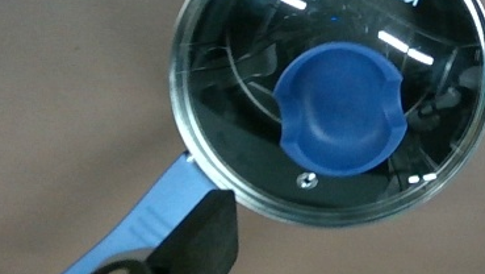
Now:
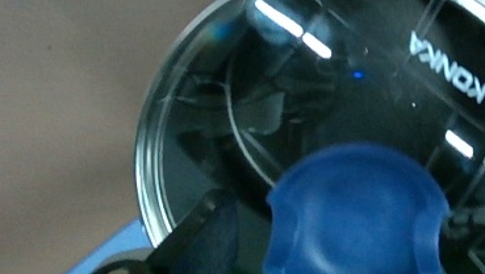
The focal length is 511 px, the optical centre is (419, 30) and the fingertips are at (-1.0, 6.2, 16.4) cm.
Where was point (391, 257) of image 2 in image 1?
[369, 122]
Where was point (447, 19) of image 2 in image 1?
out of view
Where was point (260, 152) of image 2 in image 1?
[265, 92]
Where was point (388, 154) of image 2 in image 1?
[354, 48]
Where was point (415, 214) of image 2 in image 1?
[381, 85]
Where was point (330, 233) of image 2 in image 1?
[324, 113]
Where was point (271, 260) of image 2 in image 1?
[286, 138]
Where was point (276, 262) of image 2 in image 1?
[290, 139]
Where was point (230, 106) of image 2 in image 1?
[233, 62]
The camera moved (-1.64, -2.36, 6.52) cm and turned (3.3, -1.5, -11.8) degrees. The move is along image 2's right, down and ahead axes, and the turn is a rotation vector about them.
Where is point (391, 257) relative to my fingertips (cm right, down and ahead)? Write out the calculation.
Same point in image 1: (369, 122)
Lens distortion: small
With the camera's turn undone = (369, 122) rotated by (-3.3, 1.5, 11.8) degrees = (361, 141)
Shift in y = 141 - 257 = -116 px
Pixels from centre = 141 - 30 = 111 px
Depth = (focal length * move down - pixels from centre * move ahead) / shift = (511 * (-2.36) - 111 * 6.52) / (-116) = (-1205.96 - 723.72) / (-116) = -1929.68 / (-116) = 16.6 cm
Right of the camera = (x - centre x) * depth / focal length = (391 - 419) * 16.6 / 511 = -0.9 cm
Down from the camera = (y - centre y) * depth / focal length = (257 - 30) * 16.6 / 511 = 7.4 cm
Offset = (right, down, depth) - fingertips = (-0.9, 7.4, 16.6) - (-1.0, 6.2, 16.4) = (0.1, 1.2, 0.2) cm
Between the fingers? maybe
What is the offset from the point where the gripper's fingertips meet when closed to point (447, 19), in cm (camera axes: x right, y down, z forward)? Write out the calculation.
Same point in image 1: out of view, so can't triangulate
Estimated depth ~ 22.5 cm
Right of the camera = (x - centre x) * depth / focal length = (447 - 419) * 22.5 / 511 = 1.2 cm
Down from the camera = (y - centre y) * depth / focal length = (19 - 30) * 22.5 / 511 = -0.5 cm
Offset = (right, down, depth) - fingertips = (1.2, -0.5, 22.5) - (-1.0, 6.2, 16.4) = (2.2, -6.7, 6.1) cm
Between the fingers? no
